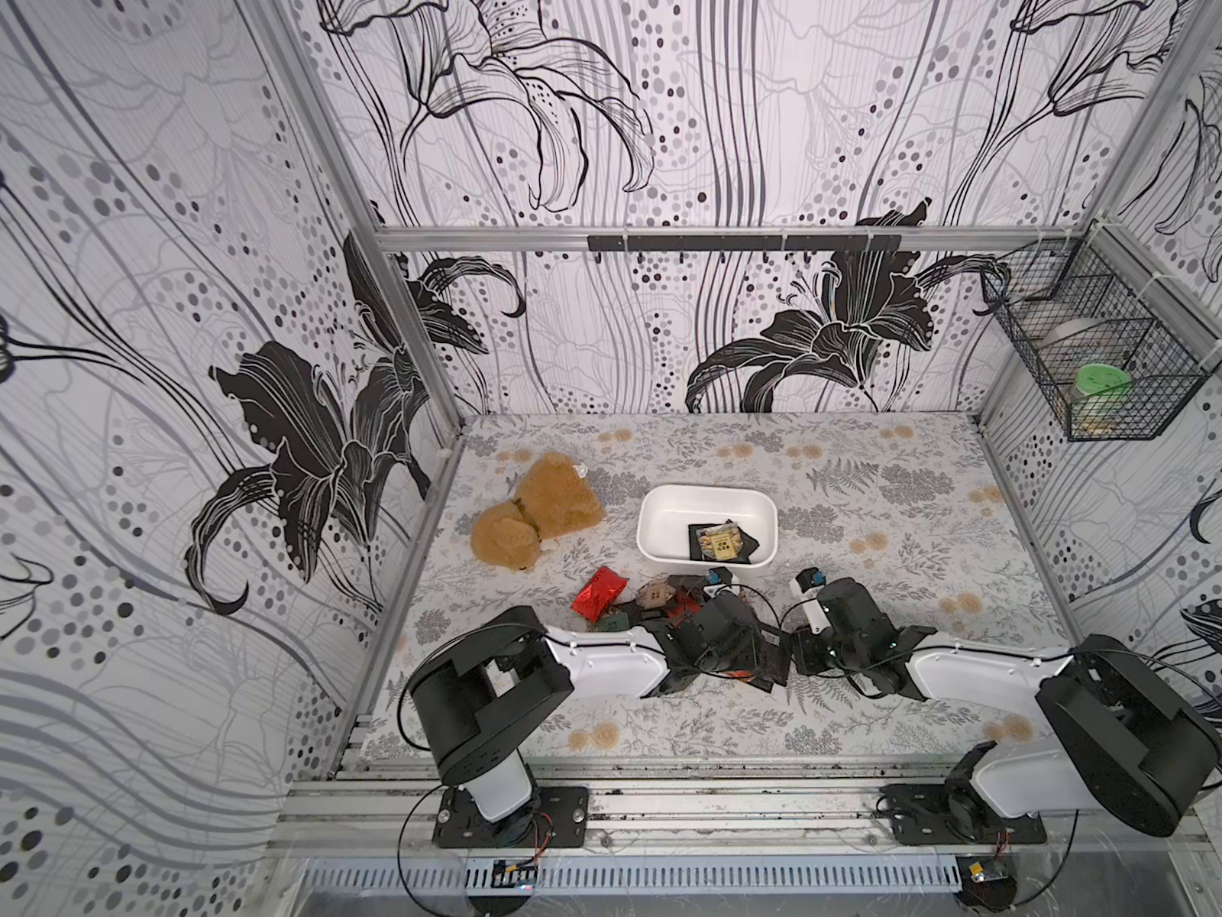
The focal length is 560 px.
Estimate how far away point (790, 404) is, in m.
1.253
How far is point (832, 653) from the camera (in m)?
0.775
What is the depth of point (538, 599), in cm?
96.7
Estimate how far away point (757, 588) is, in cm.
97.3
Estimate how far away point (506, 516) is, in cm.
94.6
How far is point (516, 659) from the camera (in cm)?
50.9
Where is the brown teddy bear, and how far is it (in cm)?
(556, 497), 97.1 cm
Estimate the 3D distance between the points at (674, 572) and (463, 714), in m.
0.554
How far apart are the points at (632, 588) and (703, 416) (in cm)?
44.2
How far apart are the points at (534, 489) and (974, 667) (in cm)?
71.4
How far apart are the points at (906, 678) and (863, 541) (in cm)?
41.7
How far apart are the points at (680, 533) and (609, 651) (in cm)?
48.3
